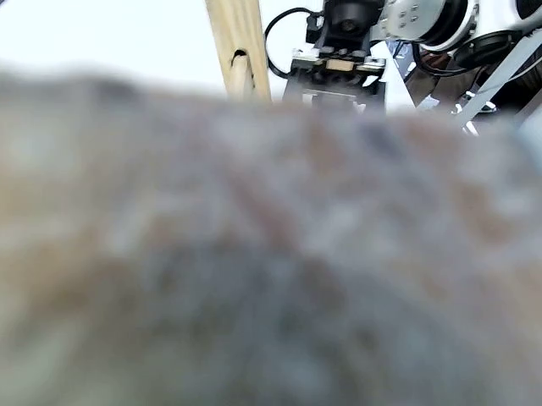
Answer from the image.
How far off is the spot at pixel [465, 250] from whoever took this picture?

84 millimetres

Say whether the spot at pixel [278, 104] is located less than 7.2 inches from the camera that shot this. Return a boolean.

true

